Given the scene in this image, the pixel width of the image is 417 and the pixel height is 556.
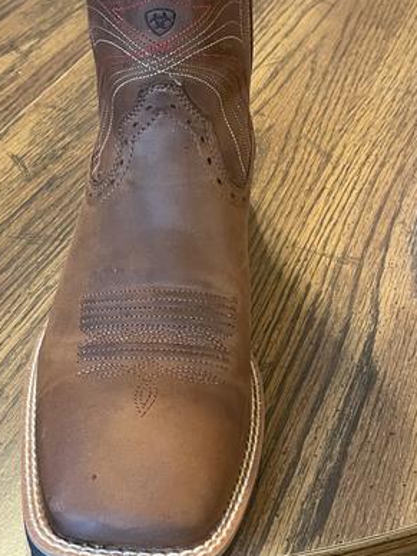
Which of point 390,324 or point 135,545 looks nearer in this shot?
point 135,545

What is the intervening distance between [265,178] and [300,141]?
2.5 inches

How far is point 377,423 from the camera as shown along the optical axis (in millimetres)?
505

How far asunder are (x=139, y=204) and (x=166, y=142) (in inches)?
1.8

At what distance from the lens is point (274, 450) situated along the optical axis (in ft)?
1.60

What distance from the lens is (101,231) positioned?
557 mm

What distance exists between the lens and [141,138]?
0.57 meters

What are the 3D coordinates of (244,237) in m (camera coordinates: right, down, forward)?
(0.02, -0.03, 0.58)

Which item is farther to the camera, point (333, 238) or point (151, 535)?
point (333, 238)

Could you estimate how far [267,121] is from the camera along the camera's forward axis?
29.9 inches

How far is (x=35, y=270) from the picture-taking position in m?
0.60

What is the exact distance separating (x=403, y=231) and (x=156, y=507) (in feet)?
1.01

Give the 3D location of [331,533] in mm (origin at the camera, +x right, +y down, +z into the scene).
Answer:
(60, 124, 453)

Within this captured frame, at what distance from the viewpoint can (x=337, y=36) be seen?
0.88m

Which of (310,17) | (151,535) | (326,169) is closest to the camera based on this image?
(151,535)

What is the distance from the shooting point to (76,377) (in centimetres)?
48

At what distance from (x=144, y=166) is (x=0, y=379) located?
0.52ft

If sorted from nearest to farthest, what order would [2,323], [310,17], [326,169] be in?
[2,323] < [326,169] < [310,17]

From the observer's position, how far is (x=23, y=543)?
44 cm

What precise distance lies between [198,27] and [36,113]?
0.25 m

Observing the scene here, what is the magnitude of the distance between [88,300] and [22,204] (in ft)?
0.55

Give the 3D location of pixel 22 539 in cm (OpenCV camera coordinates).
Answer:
(-9, 13, 45)

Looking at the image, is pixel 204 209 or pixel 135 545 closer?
pixel 135 545
